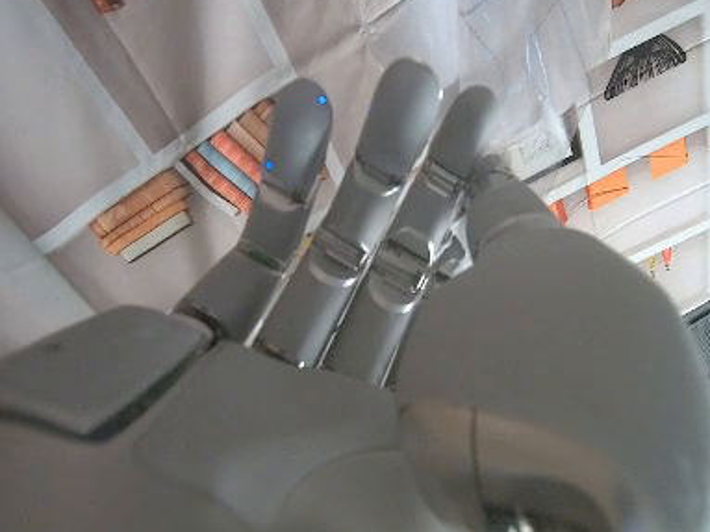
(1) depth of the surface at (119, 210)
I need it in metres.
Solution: 0.529 metres.
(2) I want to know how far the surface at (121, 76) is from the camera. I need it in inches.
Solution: 18.7 inches.
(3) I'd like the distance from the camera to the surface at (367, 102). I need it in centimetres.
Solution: 50.4 centimetres.
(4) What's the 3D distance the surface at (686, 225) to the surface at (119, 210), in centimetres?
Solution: 80.9 centimetres.
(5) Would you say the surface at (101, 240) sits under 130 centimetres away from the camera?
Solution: Yes.
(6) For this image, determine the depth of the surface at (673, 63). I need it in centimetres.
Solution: 50.8 centimetres.
